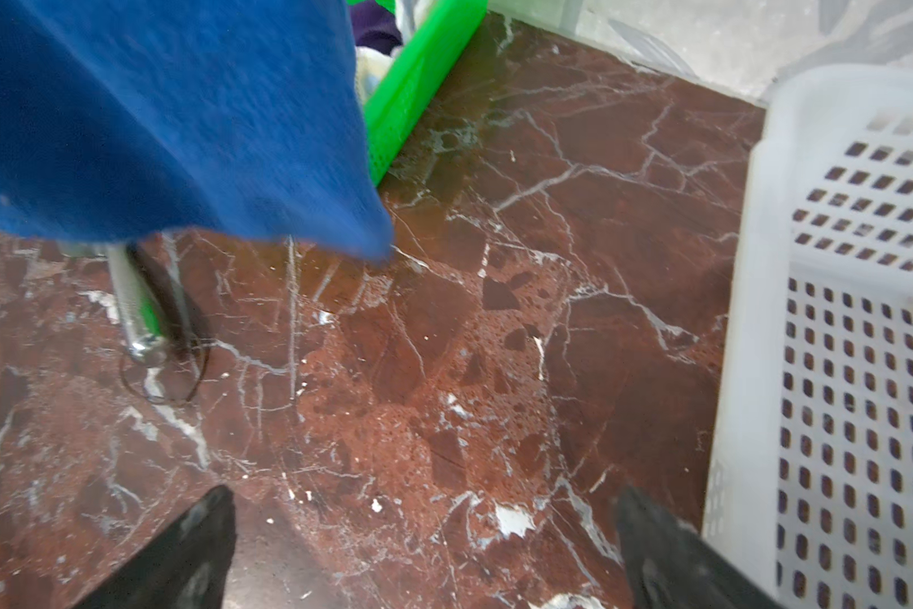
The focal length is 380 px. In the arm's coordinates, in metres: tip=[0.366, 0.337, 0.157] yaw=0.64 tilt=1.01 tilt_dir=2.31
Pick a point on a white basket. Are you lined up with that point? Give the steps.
White basket: pixel (843, 496)
Where the gripper would land, going straight down: (453, 518)
Gap right in the picture ≈ 0.205 m
Gap up in the picture ≈ 0.009 m
Picture right, in the arm's axes = (cos(yaw), sin(yaw)) = (cos(0.64), sin(0.64)) = (0.802, 0.597)
Picture up, in the arm's axes = (-sin(yaw), cos(yaw)) = (-0.597, 0.802)
Move = gap right × picture right + gap up × picture up = 0.205 × (0.802, 0.597) + 0.009 × (-0.597, 0.802) = (0.159, 0.130) m
Goal = tip + move = (0.366, 0.337) + (0.159, 0.130) = (0.525, 0.467) m
Length of the move = √(0.159² + 0.130²) = 0.205 m
Lined up (within 0.02 m)? 0.205 ≥ 0.02, so no
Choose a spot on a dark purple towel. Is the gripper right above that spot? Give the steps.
Dark purple towel: pixel (376, 32)
Where the gripper would land, going straight down: (453, 518)
Gap right in the picture ≈ -0.044 m
Gap up in the picture ≈ 0.326 m
Picture right, in the arm's axes = (cos(yaw), sin(yaw)) = (cos(0.64), sin(0.64)) = (0.802, 0.597)
Picture up, in the arm's axes = (-sin(yaw), cos(yaw)) = (-0.597, 0.802)
Move = gap right × picture right + gap up × picture up = -0.044 × (0.802, 0.597) + 0.326 × (-0.597, 0.802) = (-0.230, 0.235) m
Goal = tip + move = (0.366, 0.337) + (-0.230, 0.235) = (0.136, 0.572) m
Length of the move = √((-0.230)² + 0.235²) = 0.329 m
Lined up (within 0.02 m)? 0.329 ≥ 0.02, so no
